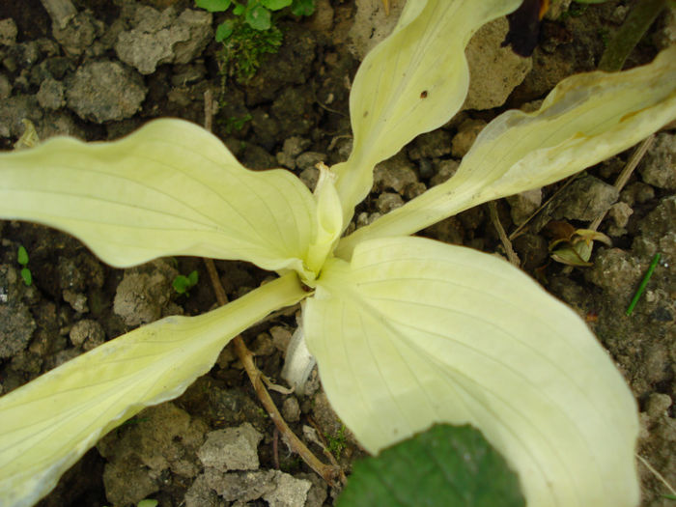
Query: Check the length of the gray rock at (150,452). No need to be exact.
Result: 4 cm
Query: Longest visible extent of the dried stem at (259,377)? No need to be exact.
Result: 15 cm
Query: I want to know how far the thin green stem at (643,284) is from the camera. No need to be exact.
Result: 29 cm
Query: Quick check: width of the gray rock at (150,452)? No need to be exact.
Result: 3 cm
Query: Estimate depth: the dried stem at (259,377). No need to be exact.
Result: 30 cm
